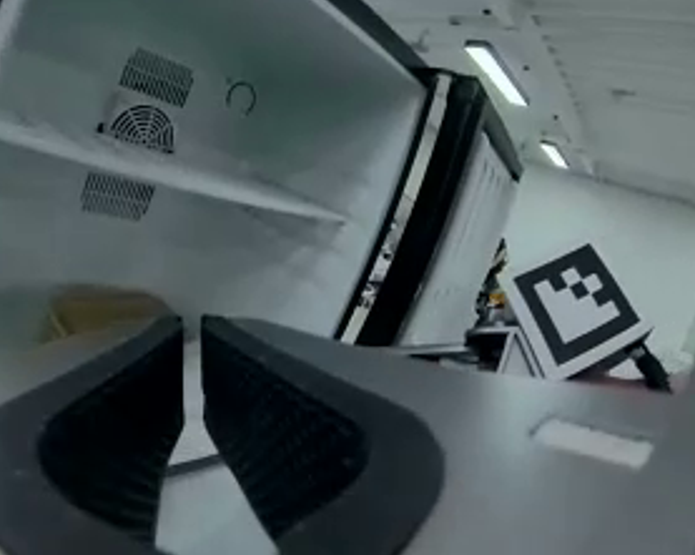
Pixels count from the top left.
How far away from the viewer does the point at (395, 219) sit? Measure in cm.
around 40.9 centimeters
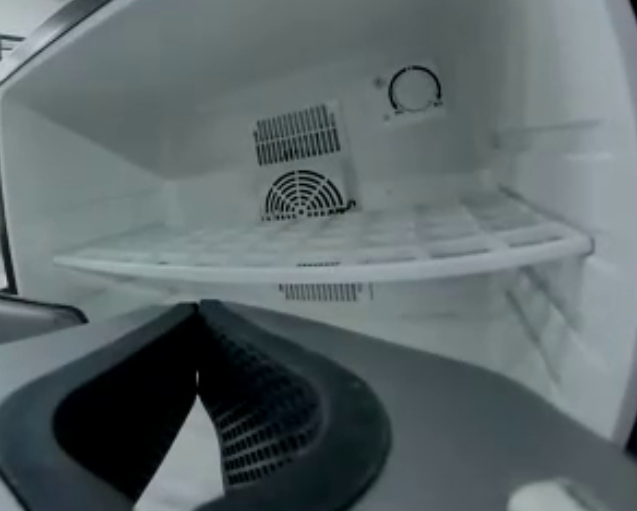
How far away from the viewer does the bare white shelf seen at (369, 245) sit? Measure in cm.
around 19.6 centimeters
